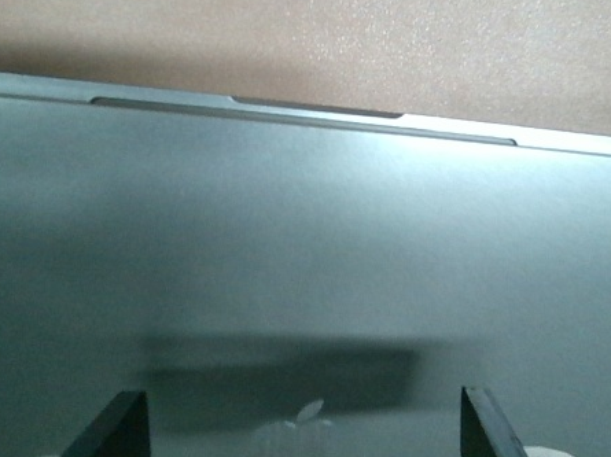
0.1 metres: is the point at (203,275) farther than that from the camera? Yes.
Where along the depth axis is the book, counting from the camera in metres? I can't find the book in this picture.
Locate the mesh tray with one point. I'd need a view that shows the mesh tray, and this one doesn't.
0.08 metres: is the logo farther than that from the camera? Yes.
